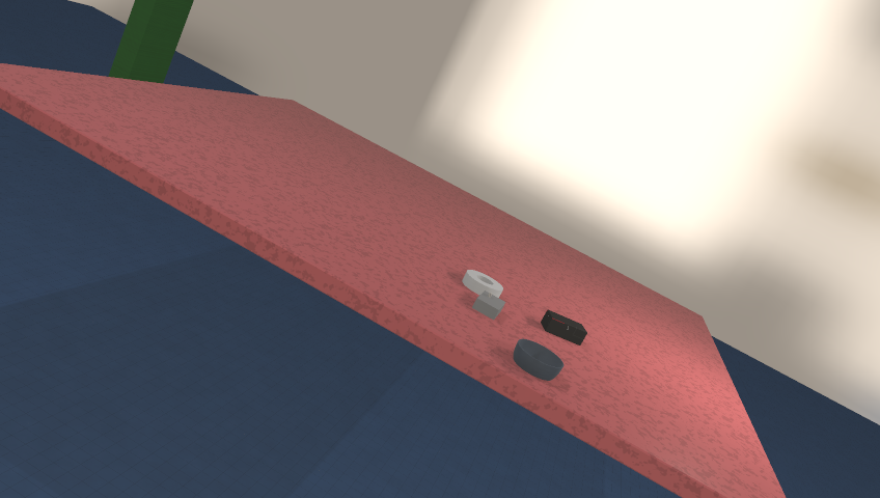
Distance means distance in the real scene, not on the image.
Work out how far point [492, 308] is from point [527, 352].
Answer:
11.2 cm
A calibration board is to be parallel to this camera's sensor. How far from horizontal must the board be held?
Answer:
76 degrees
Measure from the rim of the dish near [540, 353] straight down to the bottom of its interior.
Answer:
2.1 cm
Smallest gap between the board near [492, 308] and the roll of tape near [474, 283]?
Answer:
2.6 cm
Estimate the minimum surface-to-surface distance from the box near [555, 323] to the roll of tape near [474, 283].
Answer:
8.2 cm
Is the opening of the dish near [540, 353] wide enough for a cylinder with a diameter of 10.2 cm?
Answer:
no
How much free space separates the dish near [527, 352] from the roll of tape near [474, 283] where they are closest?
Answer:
19.5 cm
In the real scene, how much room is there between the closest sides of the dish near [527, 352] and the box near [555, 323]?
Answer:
15.9 cm
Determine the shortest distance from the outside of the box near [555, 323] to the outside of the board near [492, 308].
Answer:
8.3 cm
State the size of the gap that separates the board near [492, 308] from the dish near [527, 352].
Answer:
10.1 cm
